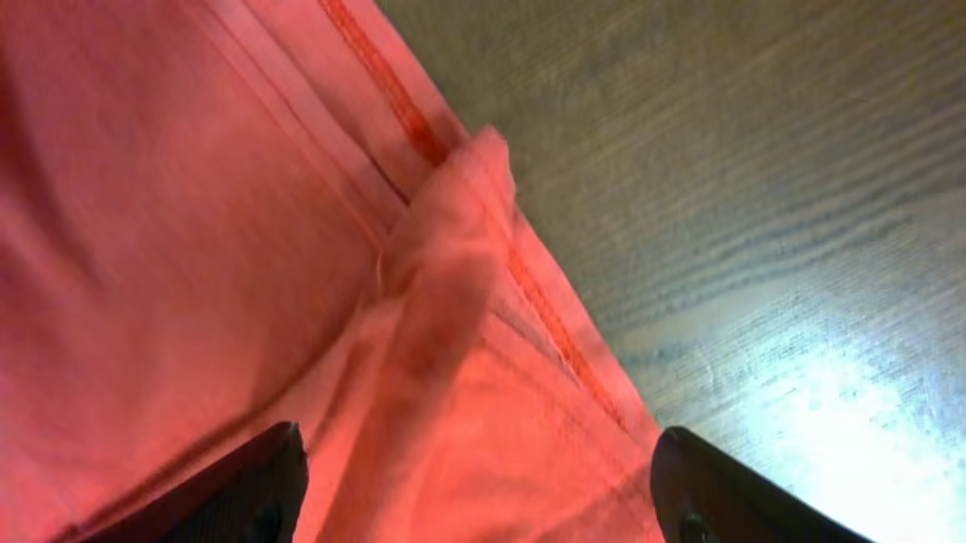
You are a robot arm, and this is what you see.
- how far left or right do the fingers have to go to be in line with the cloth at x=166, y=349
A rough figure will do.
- Left: 4 in
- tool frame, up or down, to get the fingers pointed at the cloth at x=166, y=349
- Down
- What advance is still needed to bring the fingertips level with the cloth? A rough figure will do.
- Approx. 3 in
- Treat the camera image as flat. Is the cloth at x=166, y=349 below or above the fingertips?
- Above
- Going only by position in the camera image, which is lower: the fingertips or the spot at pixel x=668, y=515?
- The spot at pixel x=668, y=515
